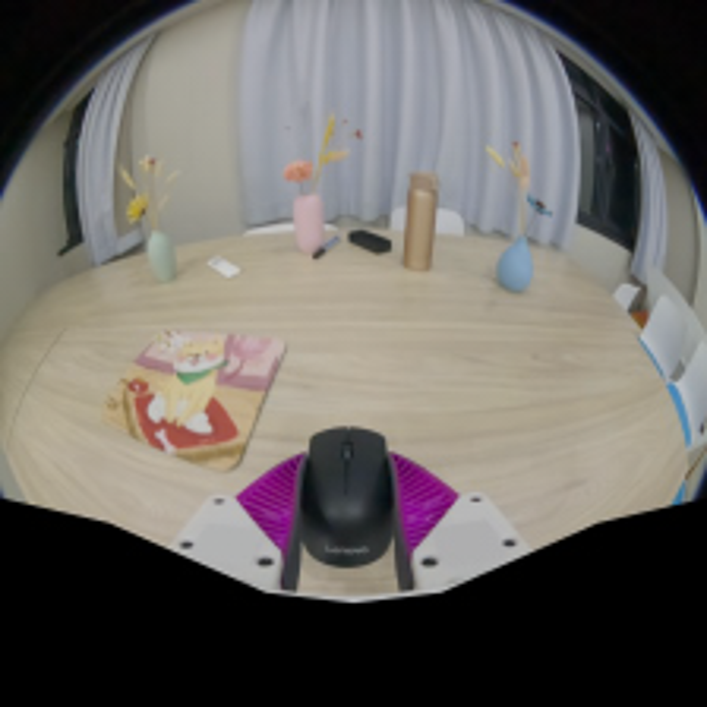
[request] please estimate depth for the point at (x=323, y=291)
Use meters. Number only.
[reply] 0.498
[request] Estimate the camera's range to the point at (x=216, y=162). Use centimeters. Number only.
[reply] 92.4
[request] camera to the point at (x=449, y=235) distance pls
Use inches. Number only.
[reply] 32.4
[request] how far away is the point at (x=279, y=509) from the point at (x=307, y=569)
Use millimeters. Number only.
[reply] 139
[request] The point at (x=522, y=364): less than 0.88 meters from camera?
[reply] yes
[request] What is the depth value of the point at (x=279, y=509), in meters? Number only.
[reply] 0.094
